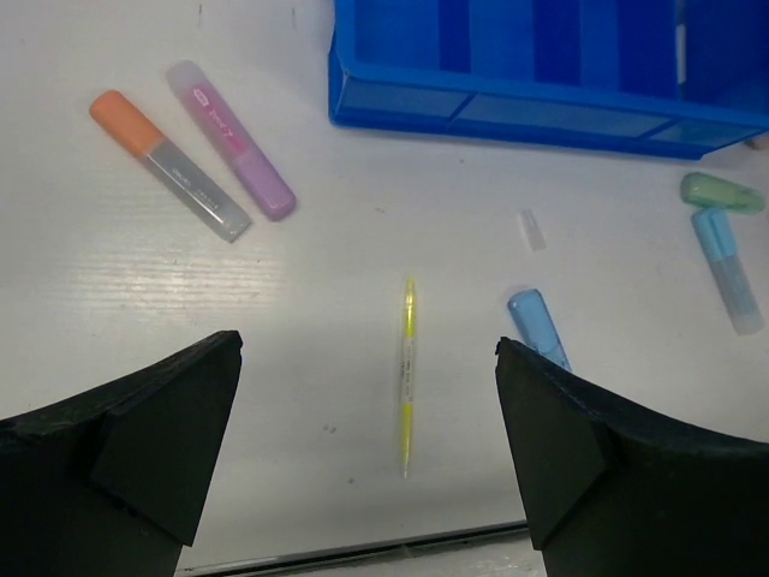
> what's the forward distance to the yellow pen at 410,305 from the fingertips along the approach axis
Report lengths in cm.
Along the tool axis, the yellow pen at 410,305 sits beyond the tool tip by 13.1 cm.
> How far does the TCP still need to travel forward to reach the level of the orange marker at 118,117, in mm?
Measured along the approach axis, the fingertips are short of the orange marker at 118,117 by 186 mm.
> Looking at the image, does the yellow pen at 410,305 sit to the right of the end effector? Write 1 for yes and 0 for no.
1
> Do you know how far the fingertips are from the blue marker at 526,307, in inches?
The distance from the fingertips to the blue marker at 526,307 is 9.3 in.
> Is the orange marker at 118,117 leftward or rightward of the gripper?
With the gripper as reference, the orange marker at 118,117 sits to the left.
